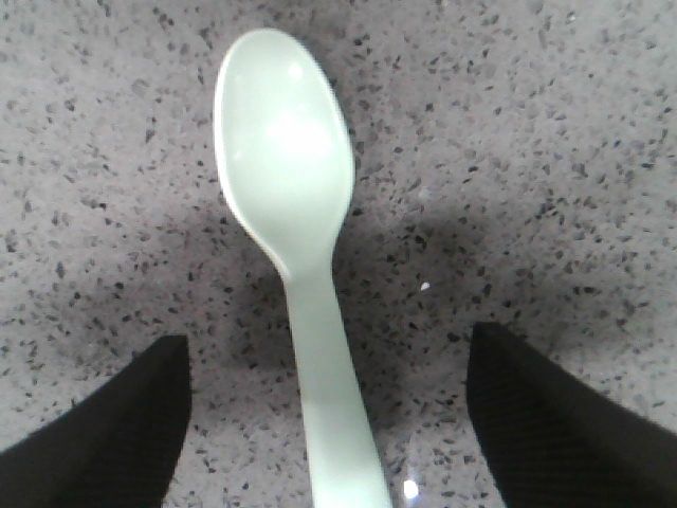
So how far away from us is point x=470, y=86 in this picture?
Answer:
~14.0 cm
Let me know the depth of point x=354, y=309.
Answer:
~14.5 cm
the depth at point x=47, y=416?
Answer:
~14.6 cm
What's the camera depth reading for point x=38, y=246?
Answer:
~14.1 cm
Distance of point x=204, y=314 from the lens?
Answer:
~14.4 cm
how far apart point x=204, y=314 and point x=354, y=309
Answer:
~4.1 cm
